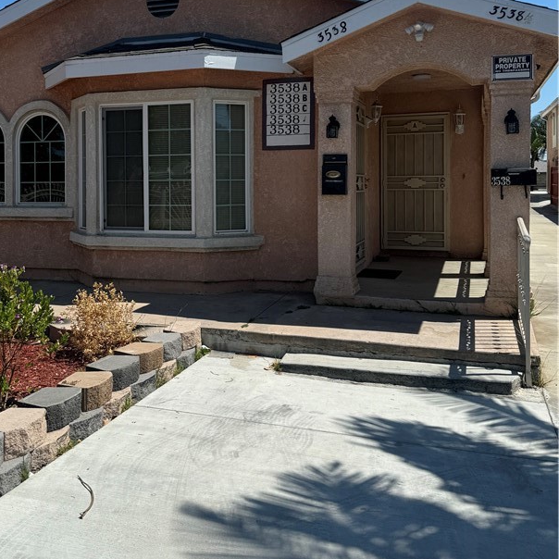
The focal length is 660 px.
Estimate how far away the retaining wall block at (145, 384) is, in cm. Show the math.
Edges: (130, 390), (157, 371)
True size ~ 28.4 cm
Apparent size = sqrt((157 - 130)**2 + (390 - 371)**2) = 33 px
Depth = focal length * true size / apparent size = 660 * 28.4 / 33 = 568.0 cm
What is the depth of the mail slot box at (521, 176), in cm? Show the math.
Edges: (509, 177), (536, 177)
True size ~ 28.5 cm
Apparent size = 536 - 509 = 27 px
Depth = focal length * true size / apparent size = 660 * 28.5 / 27 = 696.7 cm
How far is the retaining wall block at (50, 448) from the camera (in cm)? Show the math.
Edges: (31, 462), (70, 430)
True size ~ 33.2 cm
Apparent size = sqrt((70 - 31)**2 + (462 - 430)**2) = 50 px
Depth = focal length * true size / apparent size = 660 * 33.2 / 50 = 438.2 cm
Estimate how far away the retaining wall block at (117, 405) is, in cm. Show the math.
Edges: (130, 387), (104, 422)
True size ~ 34.6 cm
Apparent size = sqrt((130 - 104)**2 + (422 - 387)**2) = 44 px
Depth = focal length * true size / apparent size = 660 * 34.6 / 44 = 519.0 cm
